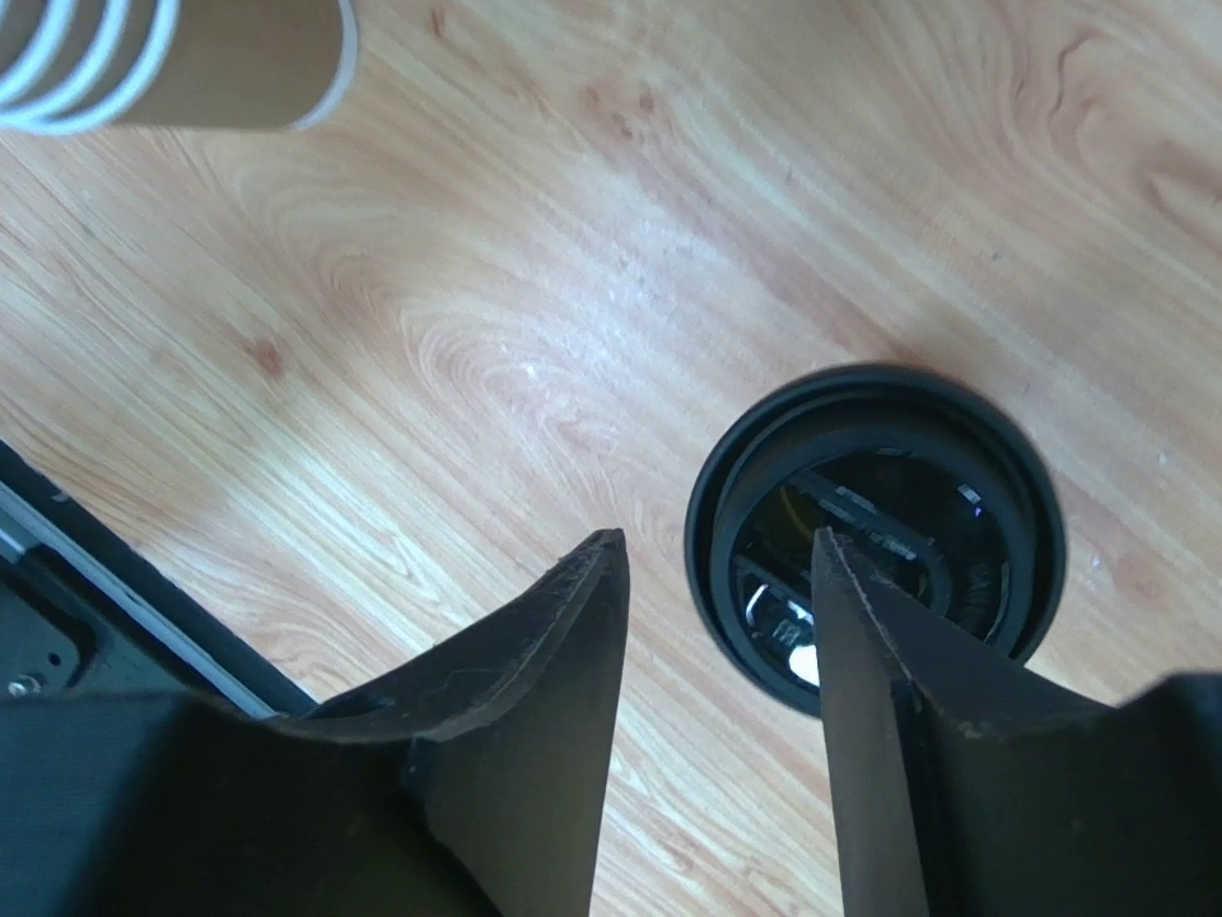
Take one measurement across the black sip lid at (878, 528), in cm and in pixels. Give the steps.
Physical span ≈ 8.7 cm
Endpoints: (688, 578), (1051, 483)
Span in the image = √((1051 − 688)² + (578 − 483)²) = 375 px
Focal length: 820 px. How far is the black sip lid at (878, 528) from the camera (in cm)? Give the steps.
Distance = focal length × physical span ÷ span in the image = 820 × 8.7 ÷ 375 = 19.0 cm
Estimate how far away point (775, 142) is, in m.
0.26
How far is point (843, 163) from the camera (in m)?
0.26
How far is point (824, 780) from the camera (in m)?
0.31
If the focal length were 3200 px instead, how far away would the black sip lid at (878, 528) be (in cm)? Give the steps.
Distance = focal length × physical span ÷ span in the image = 3200 × 8.7 ÷ 375 = 74.2 cm
